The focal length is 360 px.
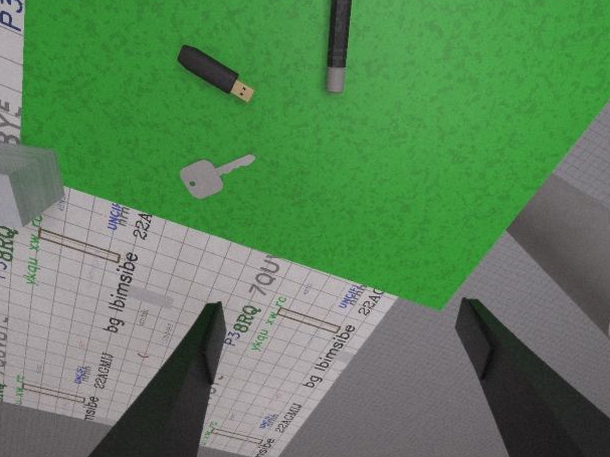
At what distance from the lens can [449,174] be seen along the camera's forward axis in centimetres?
25.1

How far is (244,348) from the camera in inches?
13.33

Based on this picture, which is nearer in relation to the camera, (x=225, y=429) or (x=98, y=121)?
(x=98, y=121)

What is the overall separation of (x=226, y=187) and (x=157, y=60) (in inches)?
3.41

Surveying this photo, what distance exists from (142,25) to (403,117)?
16.2cm

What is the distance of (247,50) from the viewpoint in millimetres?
211

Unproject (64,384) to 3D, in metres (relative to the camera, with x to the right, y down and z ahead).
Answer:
(-0.236, 0.153, 0.362)

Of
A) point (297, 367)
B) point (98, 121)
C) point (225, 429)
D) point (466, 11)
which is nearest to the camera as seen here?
point (466, 11)

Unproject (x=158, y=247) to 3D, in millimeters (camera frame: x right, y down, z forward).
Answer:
(-113, 15, 281)

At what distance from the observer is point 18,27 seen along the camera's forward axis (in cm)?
20.6

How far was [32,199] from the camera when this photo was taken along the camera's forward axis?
0.735ft

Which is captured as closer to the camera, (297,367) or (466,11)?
(466,11)

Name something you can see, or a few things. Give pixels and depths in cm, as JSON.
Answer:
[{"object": "key", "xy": [210, 175], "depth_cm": 24.6}, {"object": "plug", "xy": [214, 72], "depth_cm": 20.8}, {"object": "block", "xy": [21, 183], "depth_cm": 21.3}]

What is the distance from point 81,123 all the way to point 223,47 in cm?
10.4

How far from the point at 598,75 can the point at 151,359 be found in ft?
1.341

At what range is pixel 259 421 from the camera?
39.6cm

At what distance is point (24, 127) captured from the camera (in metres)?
0.233

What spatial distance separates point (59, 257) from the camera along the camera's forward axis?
0.285 metres
